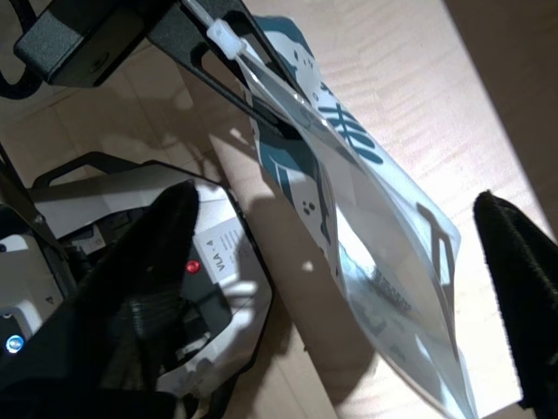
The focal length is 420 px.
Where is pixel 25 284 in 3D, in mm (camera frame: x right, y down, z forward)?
(-233, 69, 401)

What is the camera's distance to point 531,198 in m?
0.32

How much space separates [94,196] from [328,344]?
705mm

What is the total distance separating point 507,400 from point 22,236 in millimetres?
466

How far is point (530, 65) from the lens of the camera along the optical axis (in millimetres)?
319

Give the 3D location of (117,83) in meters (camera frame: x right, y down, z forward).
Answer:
(-0.439, -0.345, 1.182)

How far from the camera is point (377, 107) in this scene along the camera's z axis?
32.3cm

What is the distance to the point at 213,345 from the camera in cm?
85.4

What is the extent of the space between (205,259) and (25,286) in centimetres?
47.3

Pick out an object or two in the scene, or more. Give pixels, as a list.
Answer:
- bag wall (389, 286)

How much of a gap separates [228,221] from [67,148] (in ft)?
1.98

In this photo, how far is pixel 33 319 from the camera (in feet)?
1.29

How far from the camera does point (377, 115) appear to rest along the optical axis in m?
0.32

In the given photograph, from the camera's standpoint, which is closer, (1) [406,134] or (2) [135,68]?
(1) [406,134]

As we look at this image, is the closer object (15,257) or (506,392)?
(506,392)

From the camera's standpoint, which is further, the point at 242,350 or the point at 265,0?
the point at 242,350

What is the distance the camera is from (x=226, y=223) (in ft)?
2.83

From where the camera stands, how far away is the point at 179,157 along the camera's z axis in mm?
1154
